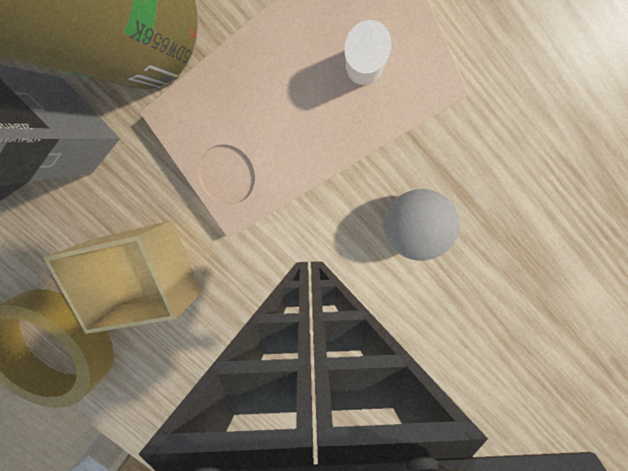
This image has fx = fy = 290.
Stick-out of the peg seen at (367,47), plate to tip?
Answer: About 27 millimetres
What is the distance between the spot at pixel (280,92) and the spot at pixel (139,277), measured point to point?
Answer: About 169 millimetres
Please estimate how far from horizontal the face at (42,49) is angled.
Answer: About 90°
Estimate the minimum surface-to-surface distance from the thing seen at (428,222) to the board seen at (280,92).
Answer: About 28 millimetres
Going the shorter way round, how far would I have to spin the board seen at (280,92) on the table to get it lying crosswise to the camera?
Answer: About 31°
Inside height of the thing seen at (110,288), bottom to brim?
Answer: About 31 millimetres
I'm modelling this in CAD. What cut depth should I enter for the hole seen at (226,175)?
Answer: About 4 millimetres
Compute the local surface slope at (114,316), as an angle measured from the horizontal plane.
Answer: About 90°
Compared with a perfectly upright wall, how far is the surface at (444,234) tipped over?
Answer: About 66°
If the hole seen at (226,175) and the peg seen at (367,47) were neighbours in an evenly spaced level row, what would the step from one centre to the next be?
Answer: About 95 millimetres
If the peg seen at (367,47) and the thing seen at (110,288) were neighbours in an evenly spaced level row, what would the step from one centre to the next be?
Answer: About 199 millimetres
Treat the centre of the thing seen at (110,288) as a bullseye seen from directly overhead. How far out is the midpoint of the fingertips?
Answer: About 141 millimetres
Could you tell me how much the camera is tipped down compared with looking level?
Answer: About 70°
